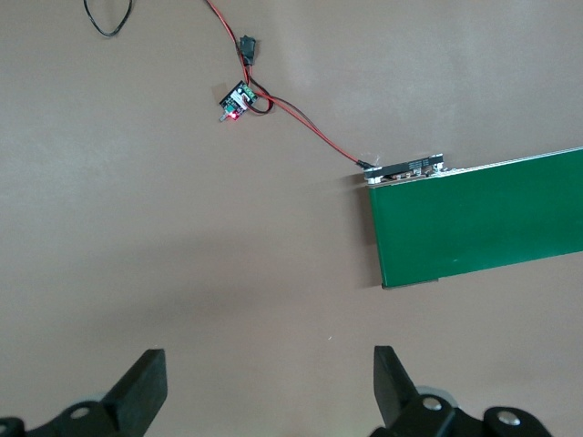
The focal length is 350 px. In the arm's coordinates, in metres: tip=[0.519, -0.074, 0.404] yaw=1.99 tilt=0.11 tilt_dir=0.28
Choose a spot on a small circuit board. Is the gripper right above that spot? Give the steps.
Small circuit board: at (241, 96)
Spot straight below the gripper: (291, 210)
Gap right in the image: about -0.070 m
Gap up in the image: about 0.178 m
Image right, in the arm's axes = (cos(yaw), sin(yaw)) = (cos(1.99), sin(1.99)) = (-0.407, 0.913)
Image up, in the arm's axes = (-sin(yaw), cos(yaw)) = (-0.913, -0.407)
Move = gap right * image right + gap up * image up = -0.070 * (-0.407, 0.913) + 0.178 * (-0.913, -0.407) = (-0.134, -0.136) m
Goal = tip + move = (0.519, -0.074) + (-0.134, -0.136) = (0.385, -0.210) m
Length of the move = sqrt((-0.134)^2 + (-0.136)^2) = 0.191 m
Lined up (within 0.02 m)? 0.191 >= 0.02, so no
